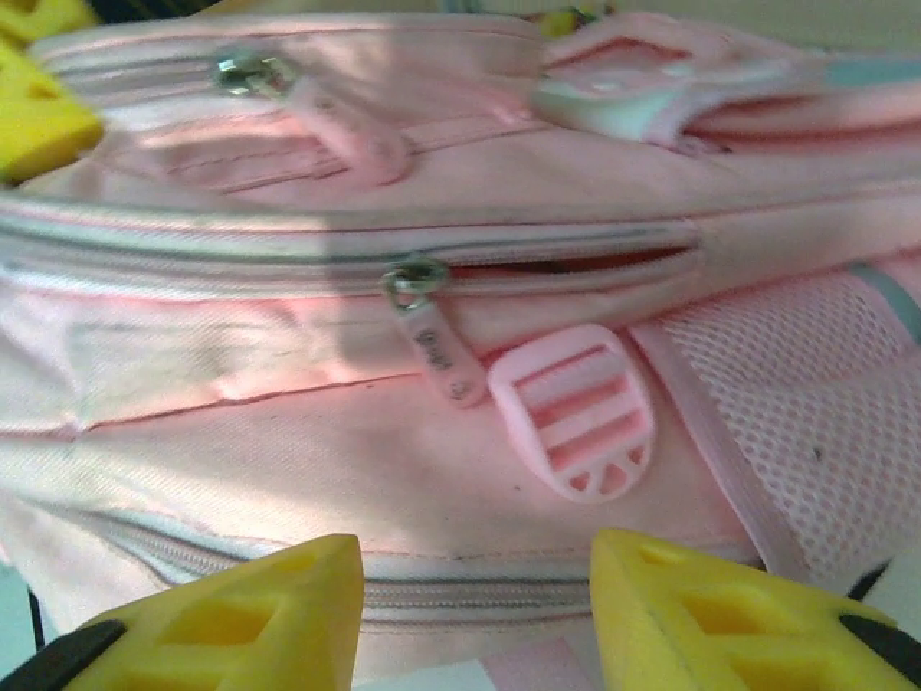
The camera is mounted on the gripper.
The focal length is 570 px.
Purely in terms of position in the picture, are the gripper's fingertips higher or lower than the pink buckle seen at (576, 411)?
lower
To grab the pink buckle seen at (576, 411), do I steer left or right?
right
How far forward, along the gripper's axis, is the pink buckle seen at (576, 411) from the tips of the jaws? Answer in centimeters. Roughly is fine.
~4 cm
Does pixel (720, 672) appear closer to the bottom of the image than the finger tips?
yes
